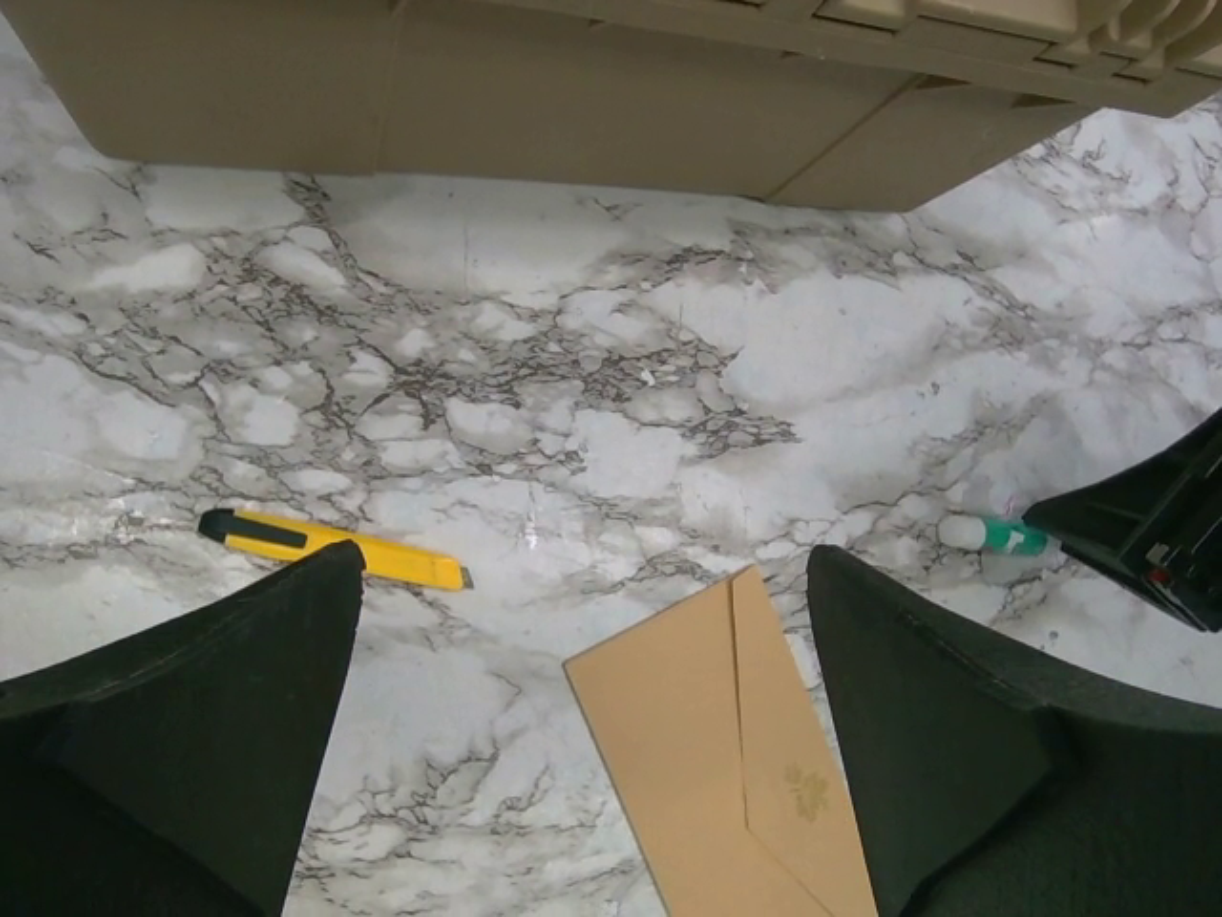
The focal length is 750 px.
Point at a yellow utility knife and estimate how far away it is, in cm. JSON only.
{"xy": [256, 533], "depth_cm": 29.0}
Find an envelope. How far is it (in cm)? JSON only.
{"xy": [697, 707], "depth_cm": 35.7}
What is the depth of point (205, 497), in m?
0.29
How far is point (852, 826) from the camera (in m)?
0.38
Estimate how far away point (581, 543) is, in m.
0.35
